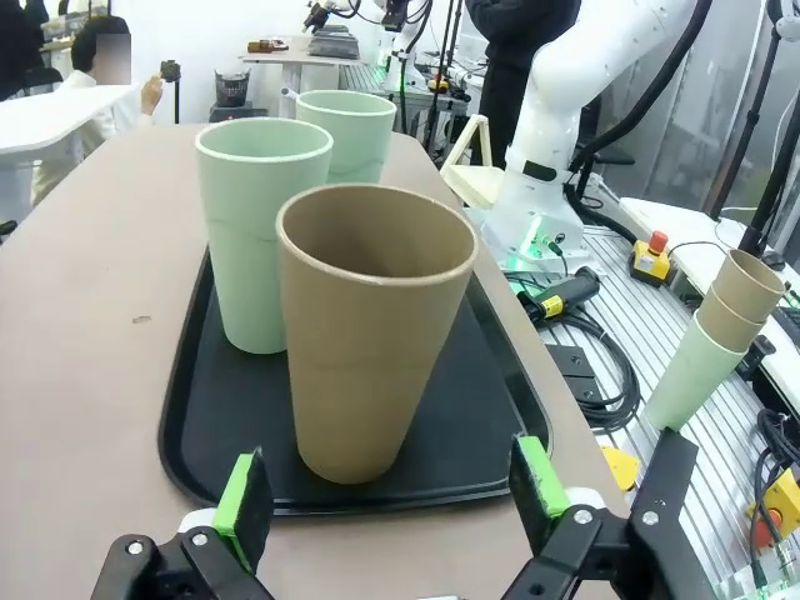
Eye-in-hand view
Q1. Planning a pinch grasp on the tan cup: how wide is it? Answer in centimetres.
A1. 7.3 cm

